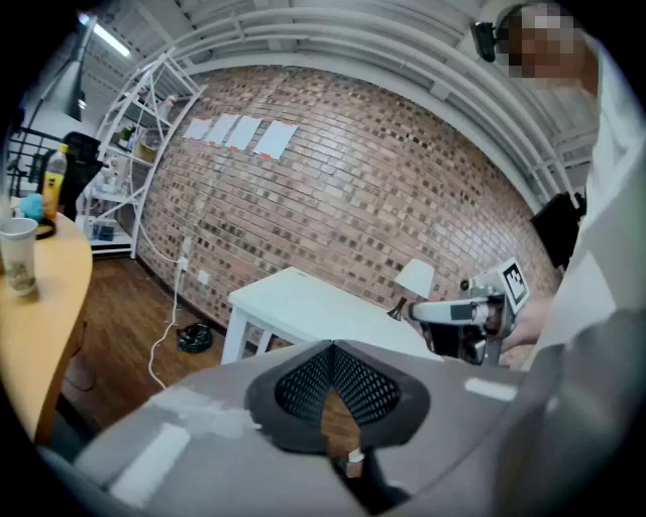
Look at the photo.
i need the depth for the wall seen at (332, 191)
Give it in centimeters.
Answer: about 88.8 centimetres
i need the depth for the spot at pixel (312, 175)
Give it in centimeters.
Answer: about 88.3 centimetres
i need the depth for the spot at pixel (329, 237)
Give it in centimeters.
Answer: about 91.9 centimetres
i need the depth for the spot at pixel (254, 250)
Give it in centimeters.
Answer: about 95.8 centimetres
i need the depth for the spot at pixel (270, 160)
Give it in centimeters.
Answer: about 88.5 centimetres
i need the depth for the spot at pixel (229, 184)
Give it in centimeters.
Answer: about 92.0 centimetres
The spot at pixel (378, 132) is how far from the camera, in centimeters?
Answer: about 82.3 centimetres
